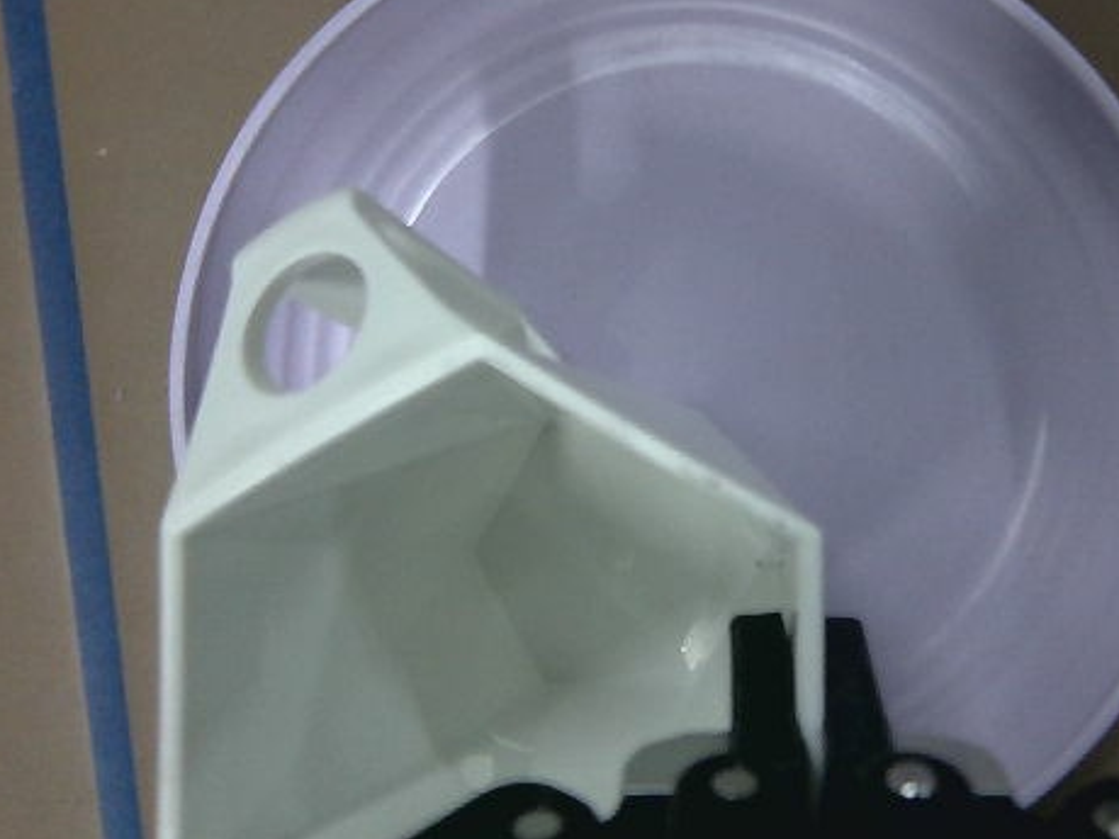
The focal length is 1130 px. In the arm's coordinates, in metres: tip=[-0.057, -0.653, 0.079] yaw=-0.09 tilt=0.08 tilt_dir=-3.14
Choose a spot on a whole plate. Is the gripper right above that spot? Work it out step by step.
Whole plate: at (791, 178)
Spot straight below the gripper: (807, 508)
Error right in the image ≈ -0.003 m
Error up in the image ≈ 0.068 m
Image right, in the arm's axes = (cos(yaw), sin(yaw)) = (cos(-0.09), sin(-0.09)) = (0.996, -0.090)
Image up, in the arm's axes = (-sin(yaw), cos(yaw)) = (0.090, 0.996)
Move = error right × image right + error up × image up = -0.003 × (0.996, -0.090) + 0.068 × (0.090, 0.996) = (0.003, 0.068) m
New position = tip + move = (-0.057, -0.653) + (0.003, 0.068) = (-0.054, -0.585) m
Distance to move = √(0.003² + 0.068²) = 0.068 m
Lined up (within 0.02 m)? 0.068 ≥ 0.02, so no
